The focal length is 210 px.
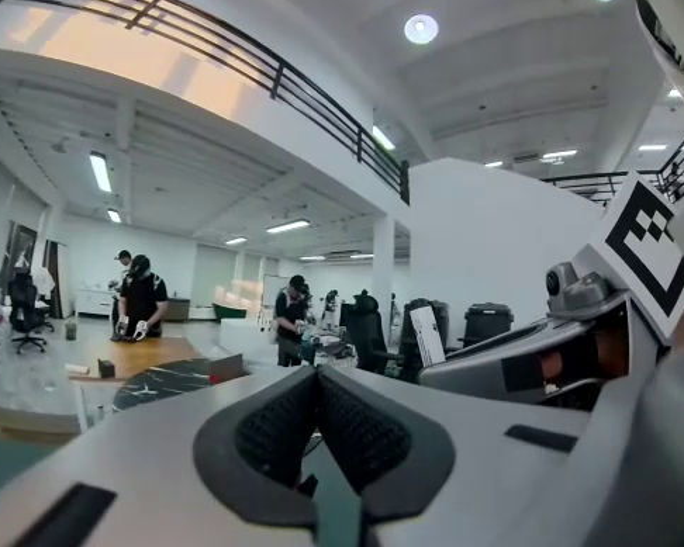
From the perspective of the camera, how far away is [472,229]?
11.600ft

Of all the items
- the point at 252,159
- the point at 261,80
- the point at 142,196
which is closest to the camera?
the point at 261,80

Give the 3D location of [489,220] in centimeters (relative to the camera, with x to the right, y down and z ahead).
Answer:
(264.2, -92.0, 338.5)

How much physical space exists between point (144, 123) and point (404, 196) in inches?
177.05

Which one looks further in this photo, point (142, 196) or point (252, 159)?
point (142, 196)

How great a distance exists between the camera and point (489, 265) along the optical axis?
3.362 meters

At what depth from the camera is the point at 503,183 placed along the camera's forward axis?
127.61 inches

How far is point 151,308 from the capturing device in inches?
71.20

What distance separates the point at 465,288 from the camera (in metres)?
3.535

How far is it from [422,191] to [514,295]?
2.574 m

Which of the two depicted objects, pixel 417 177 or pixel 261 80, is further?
pixel 417 177

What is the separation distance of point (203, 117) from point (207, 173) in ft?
5.308

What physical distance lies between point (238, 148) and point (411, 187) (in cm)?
345.6

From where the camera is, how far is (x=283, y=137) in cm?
177.7

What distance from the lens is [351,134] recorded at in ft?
10.003

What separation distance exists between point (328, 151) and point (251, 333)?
3869mm

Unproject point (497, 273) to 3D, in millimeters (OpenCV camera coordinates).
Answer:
(2675, 22, 3281)

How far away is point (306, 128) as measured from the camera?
1.997 metres

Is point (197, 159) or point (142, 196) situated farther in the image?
point (142, 196)

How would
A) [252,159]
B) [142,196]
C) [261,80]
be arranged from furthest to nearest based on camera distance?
[142,196] > [252,159] > [261,80]

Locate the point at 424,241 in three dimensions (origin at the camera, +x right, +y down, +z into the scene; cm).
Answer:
(160.8, -61.8, 401.4)

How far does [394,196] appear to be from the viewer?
11.925 feet

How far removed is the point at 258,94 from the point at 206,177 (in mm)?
1837
